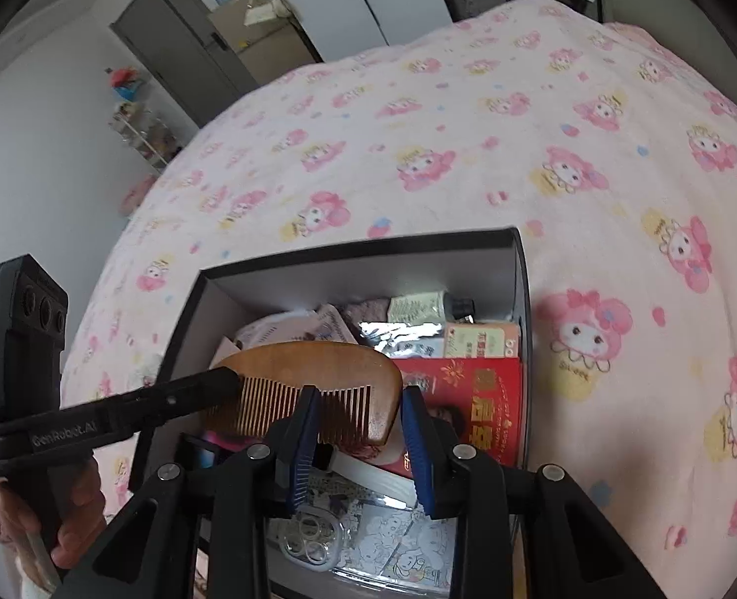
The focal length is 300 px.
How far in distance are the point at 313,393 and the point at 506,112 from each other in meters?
0.467

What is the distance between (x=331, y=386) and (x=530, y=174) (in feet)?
1.032

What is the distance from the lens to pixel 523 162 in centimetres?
30.5

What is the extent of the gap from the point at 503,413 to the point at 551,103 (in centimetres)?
45.2

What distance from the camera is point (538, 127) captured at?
0.321 m

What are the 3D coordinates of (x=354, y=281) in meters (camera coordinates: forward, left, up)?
(0.248, 0.011, 0.014)

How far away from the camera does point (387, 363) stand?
0.129 m

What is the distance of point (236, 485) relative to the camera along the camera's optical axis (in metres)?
0.060

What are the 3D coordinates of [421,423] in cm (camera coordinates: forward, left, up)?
(9.1, -1.7, -4.0)

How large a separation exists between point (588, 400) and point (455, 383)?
10.7 cm

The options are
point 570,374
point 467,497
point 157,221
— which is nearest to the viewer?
point 467,497

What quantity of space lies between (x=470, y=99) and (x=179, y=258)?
0.608m

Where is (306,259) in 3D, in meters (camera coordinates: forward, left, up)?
(0.238, 0.049, 0.032)

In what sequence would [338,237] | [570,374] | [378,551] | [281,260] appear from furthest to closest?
[338,237] > [281,260] > [570,374] > [378,551]

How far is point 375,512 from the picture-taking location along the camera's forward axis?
162 millimetres

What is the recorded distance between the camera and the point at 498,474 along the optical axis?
0.064m

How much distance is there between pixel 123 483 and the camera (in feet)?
0.976

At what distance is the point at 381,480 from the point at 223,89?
282.8 cm

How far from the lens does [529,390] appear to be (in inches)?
4.87

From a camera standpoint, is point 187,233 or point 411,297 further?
point 187,233

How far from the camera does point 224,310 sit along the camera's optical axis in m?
0.307

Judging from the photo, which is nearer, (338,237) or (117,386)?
(338,237)

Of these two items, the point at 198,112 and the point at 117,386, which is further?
the point at 198,112
